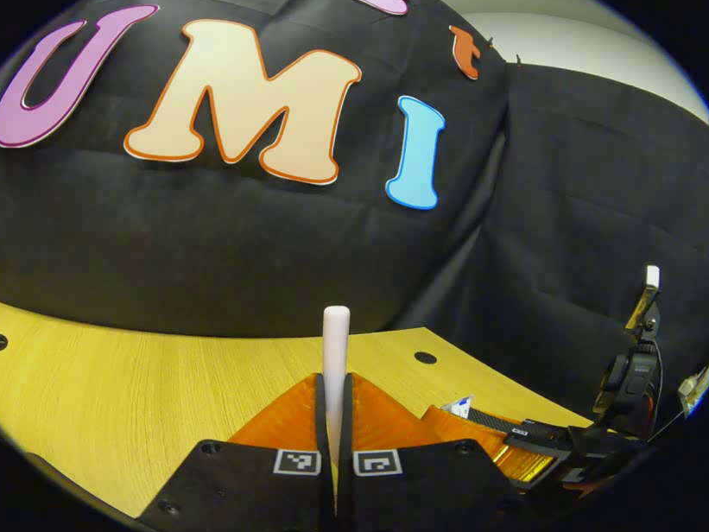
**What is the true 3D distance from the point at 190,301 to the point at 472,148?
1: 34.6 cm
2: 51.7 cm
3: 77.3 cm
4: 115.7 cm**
3

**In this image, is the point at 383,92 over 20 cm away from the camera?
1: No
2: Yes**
2

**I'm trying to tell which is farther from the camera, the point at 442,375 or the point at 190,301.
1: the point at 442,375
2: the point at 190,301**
1

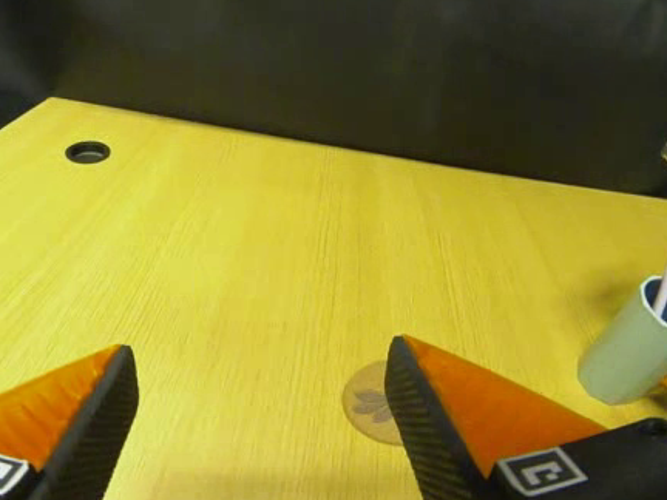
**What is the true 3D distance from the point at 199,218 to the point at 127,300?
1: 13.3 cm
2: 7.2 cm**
1

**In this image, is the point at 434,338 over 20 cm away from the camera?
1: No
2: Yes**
2

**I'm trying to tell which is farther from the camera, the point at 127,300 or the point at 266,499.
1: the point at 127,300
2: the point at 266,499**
1

